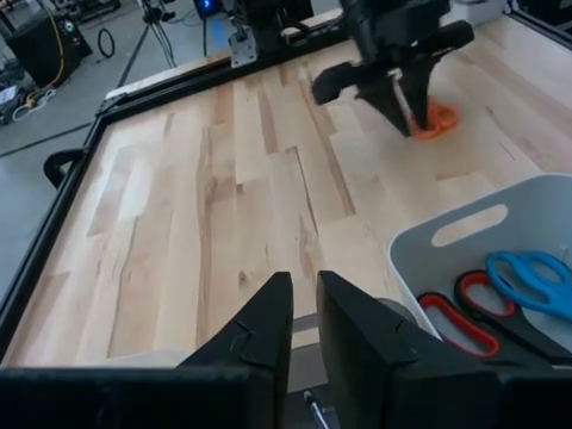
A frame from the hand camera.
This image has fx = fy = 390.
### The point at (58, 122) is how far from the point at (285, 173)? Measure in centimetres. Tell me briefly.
368 cm or so.

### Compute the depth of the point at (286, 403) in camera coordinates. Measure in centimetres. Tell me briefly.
Roughly 29 cm.

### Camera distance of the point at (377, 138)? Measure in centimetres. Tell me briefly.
Somewhere near 49 cm.

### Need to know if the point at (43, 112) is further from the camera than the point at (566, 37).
yes

